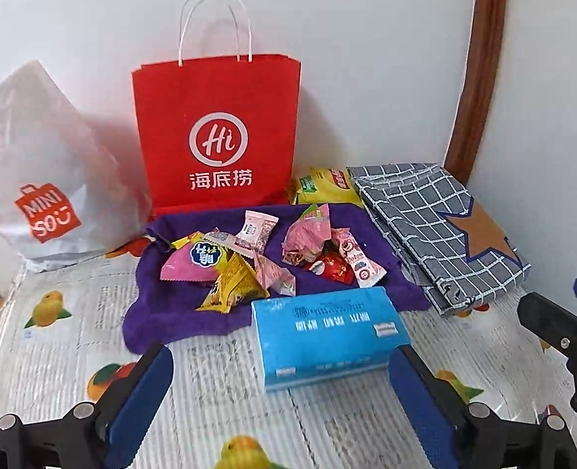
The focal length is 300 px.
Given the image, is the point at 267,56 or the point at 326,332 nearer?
the point at 326,332

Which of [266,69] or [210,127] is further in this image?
[210,127]

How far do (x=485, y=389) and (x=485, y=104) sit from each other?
2.031 feet

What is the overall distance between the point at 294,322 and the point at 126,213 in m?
0.32

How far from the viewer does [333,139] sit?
0.60 m

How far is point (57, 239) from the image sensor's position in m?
0.36

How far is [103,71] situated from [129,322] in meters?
0.41

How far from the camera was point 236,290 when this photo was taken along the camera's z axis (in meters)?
0.32

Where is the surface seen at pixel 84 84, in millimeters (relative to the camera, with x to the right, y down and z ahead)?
(-338, -265, 382)

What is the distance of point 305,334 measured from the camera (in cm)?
27.8

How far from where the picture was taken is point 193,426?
24.2 centimetres

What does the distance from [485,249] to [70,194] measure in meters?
0.67

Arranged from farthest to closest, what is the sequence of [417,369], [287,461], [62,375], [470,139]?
[470,139] → [62,375] → [287,461] → [417,369]

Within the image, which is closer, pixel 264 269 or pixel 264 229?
pixel 264 269

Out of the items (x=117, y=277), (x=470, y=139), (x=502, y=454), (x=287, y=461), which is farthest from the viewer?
(x=470, y=139)

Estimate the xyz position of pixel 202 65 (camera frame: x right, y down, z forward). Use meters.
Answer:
(-0.107, -0.221, 0.339)

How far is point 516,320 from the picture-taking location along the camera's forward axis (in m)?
0.37

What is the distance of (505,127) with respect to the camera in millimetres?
533

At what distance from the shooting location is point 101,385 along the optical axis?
10.13 inches

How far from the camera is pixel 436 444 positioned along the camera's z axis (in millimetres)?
63

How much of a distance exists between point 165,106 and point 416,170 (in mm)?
491

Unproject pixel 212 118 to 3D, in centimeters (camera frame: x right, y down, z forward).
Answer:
(-10.3, -16.2, 39.0)

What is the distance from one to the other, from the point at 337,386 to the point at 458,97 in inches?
27.37
